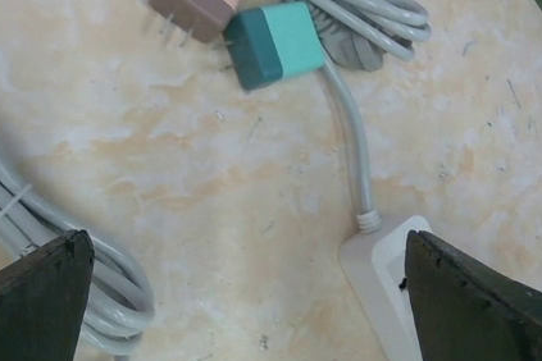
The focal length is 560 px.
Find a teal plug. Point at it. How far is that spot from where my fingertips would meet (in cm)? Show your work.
Where the fingertips would meet: at (247, 246), depth ≈ 14.9 cm
Teal plug: at (273, 45), depth ≈ 30.1 cm
Forward = object depth − fingertip depth = 30.1 − 14.9 = 15.2 cm
Right of the fingertips ≈ 1.4 cm
Down from the fingertips ≈ -8.9 cm
Distance = √(forward² + right² + down²) = √(15.2² + 1.4² + (-8.9)²) = 17.7 cm
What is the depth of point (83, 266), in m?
0.144
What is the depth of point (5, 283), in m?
0.105
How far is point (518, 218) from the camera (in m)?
0.406
